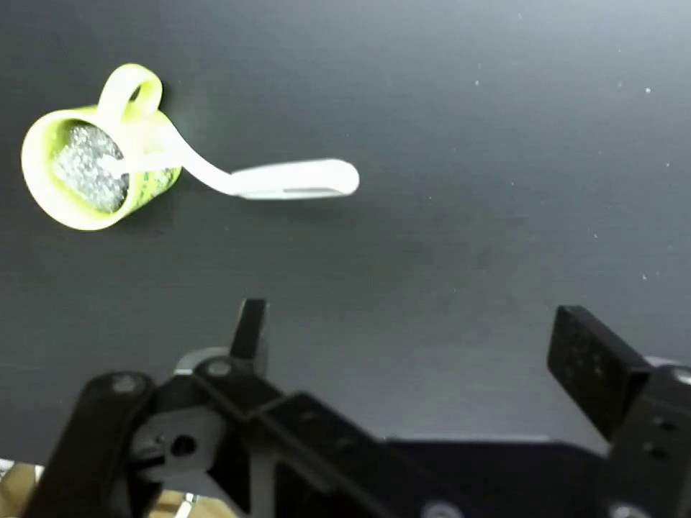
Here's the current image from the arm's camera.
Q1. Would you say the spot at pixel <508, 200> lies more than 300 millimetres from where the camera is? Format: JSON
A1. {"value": true}

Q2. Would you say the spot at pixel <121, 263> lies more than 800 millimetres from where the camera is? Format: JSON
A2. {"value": false}

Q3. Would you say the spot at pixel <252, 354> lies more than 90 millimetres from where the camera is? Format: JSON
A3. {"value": true}

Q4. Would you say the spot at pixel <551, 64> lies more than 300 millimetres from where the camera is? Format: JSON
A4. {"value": true}

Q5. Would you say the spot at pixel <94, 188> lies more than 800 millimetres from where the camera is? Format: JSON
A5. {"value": false}

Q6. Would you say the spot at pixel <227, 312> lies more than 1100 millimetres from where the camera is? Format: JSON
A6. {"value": false}

